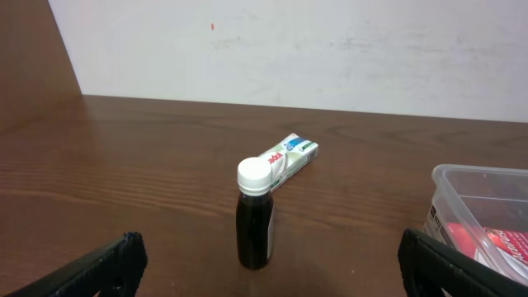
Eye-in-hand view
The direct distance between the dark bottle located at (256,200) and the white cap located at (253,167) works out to 1.1 in.
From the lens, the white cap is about 9.1 in away.
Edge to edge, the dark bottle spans 1.3 in.
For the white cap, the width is 1.1 in.
